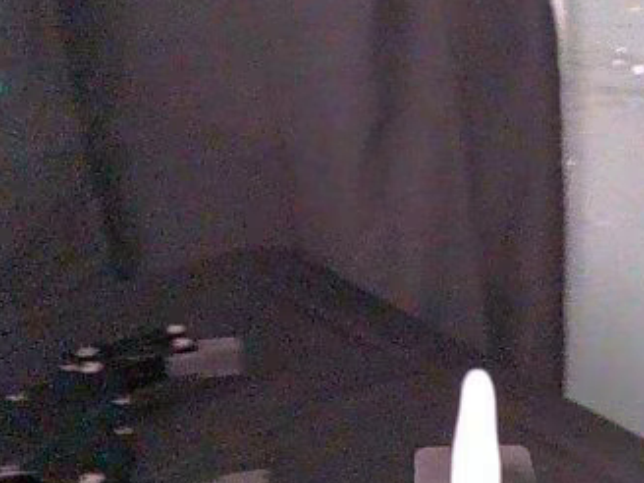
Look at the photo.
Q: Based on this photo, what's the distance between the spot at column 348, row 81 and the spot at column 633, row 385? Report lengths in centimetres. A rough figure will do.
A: 47 centimetres
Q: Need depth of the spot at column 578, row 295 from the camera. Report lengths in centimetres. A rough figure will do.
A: 90 centimetres
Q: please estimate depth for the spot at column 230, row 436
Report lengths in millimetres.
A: 536 millimetres
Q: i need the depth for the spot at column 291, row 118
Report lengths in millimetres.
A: 827 millimetres
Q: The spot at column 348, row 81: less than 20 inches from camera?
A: No
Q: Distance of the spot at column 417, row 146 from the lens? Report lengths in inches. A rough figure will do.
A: 34 inches
